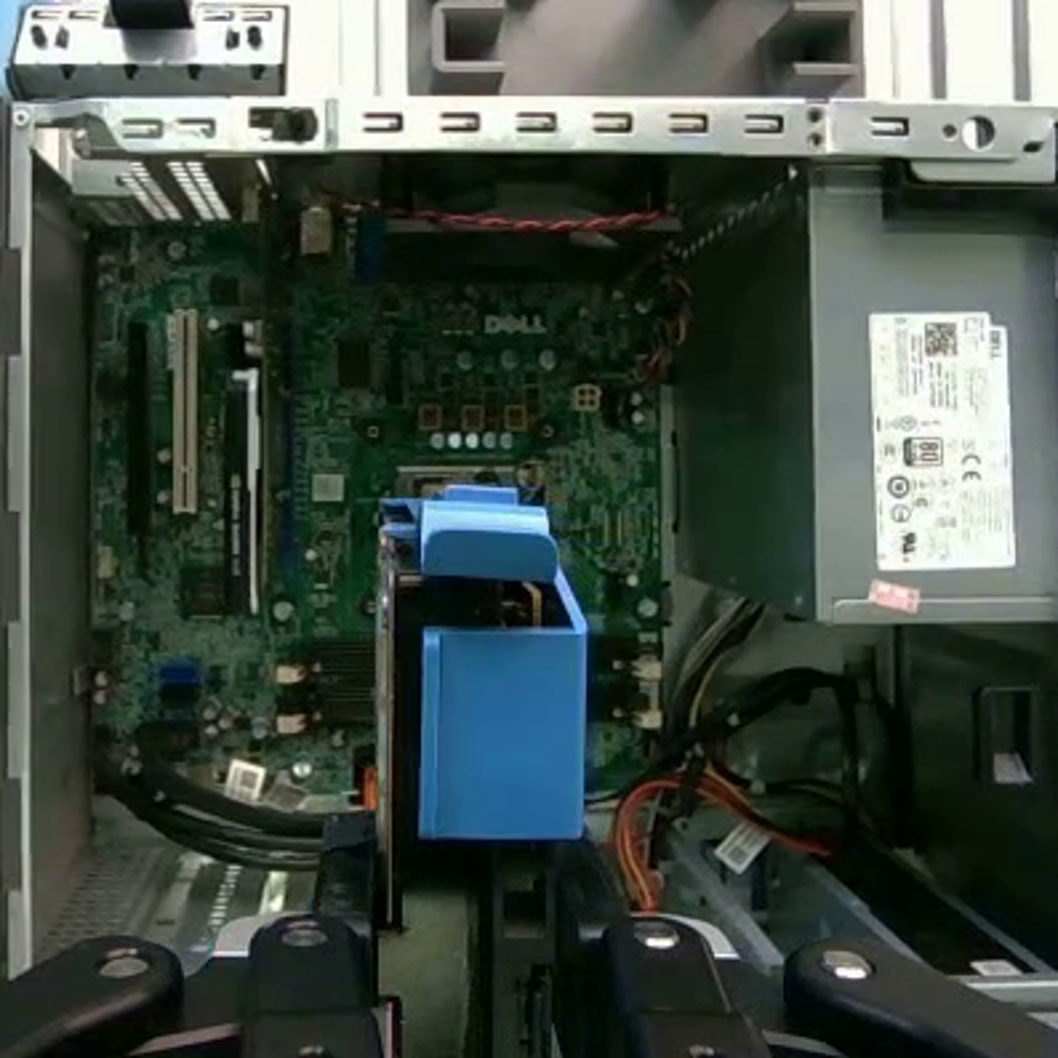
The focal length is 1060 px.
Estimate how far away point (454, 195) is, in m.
0.320
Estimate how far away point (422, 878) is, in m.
0.130
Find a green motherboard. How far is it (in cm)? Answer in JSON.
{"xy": [254, 640], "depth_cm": 44.7}
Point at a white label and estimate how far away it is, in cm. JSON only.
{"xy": [942, 366], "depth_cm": 31.7}
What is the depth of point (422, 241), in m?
0.332
